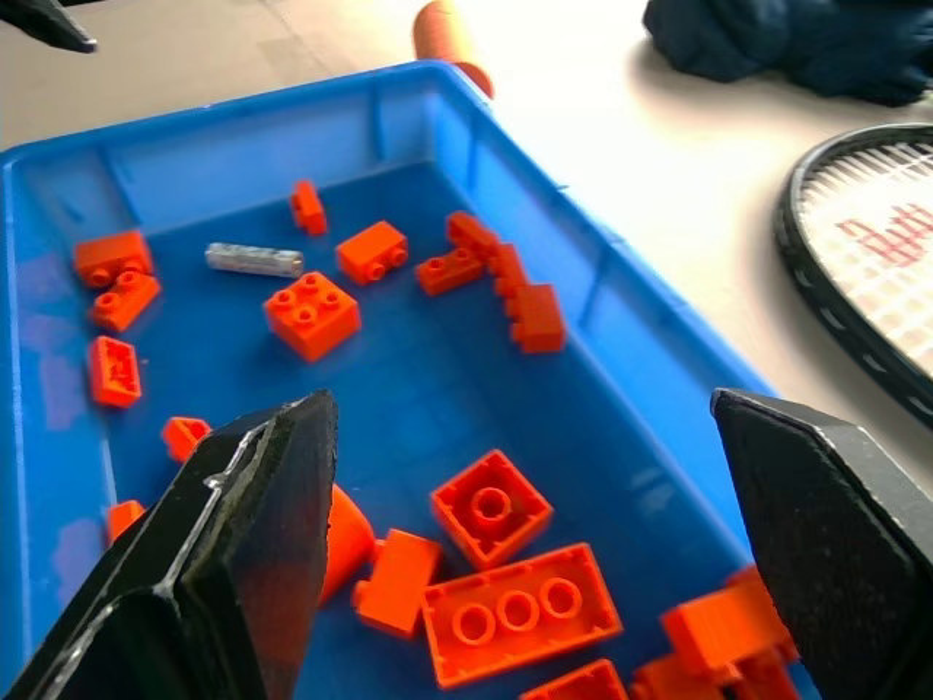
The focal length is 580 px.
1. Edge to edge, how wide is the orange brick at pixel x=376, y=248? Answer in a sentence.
The orange brick at pixel x=376, y=248 has a width of 0.025 meters.
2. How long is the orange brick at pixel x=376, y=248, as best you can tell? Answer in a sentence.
The span of the orange brick at pixel x=376, y=248 along its longest direction is 0.036 meters.
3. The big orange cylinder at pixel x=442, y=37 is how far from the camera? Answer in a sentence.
The big orange cylinder at pixel x=442, y=37 appears at a camera distance of 0.372 meters.
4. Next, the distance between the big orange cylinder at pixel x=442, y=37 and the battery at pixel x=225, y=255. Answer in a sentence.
The battery at pixel x=225, y=255 lies at a distance from the big orange cylinder at pixel x=442, y=37 of about 0.208 meters.
